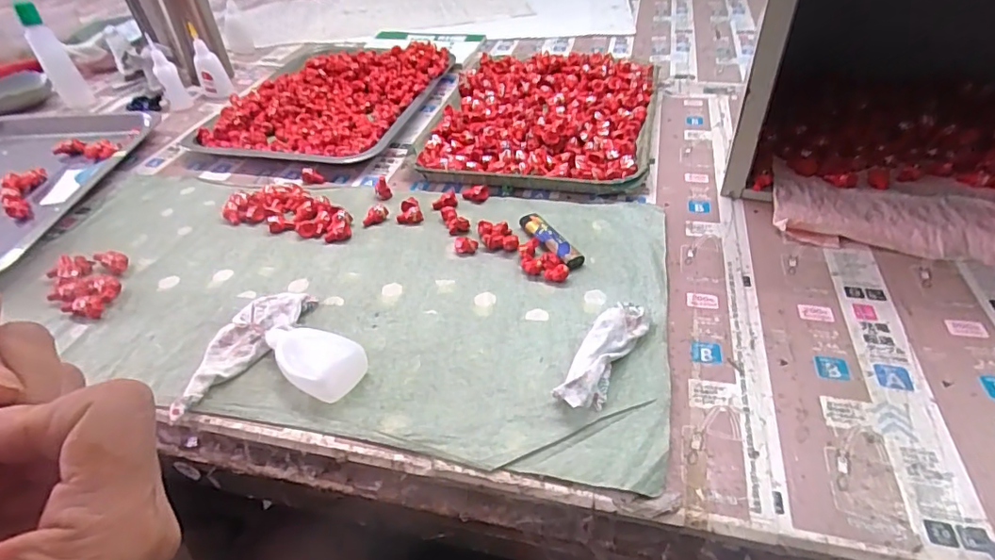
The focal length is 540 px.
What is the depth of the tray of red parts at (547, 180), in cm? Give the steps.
Opposite edges: (414, 166), (661, 72)
Actual size ≈ 32.4 cm
Size in the image = √((661 - 414)² + (166 - 72)²) = 264 px
Depth = focal length · actual size / size in the image = 540 · 32.4 / 264 = 66.3 cm
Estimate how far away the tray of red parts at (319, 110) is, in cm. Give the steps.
Opposite edges: (182, 144), (455, 55)
Actual size ≈ 39.3 cm
Size in the image = √((455 - 182)² + (144 - 55)²) = 287 px
Depth = focal length · actual size / size in the image = 540 · 39.3 / 287 = 73.9 cm
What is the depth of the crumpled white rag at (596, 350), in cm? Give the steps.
Opposite edges: (635, 305), (572, 408)
Actual size ≈ 8.2 cm
Size in the image = √((635 - 572)² + (408 - 305)²) = 121 px
Depth = focal length · actual size / size in the image = 540 · 8.2 / 121 = 36.6 cm
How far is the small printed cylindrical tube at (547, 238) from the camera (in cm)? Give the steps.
Opposite edges: (523, 216), (581, 266)
Actual size ≈ 6.9 cm
Size in the image = √((581 - 523)² + (266 - 216)²) = 77 px
Depth = focal length · actual size / size in the image = 540 · 6.9 / 77 = 48.4 cm
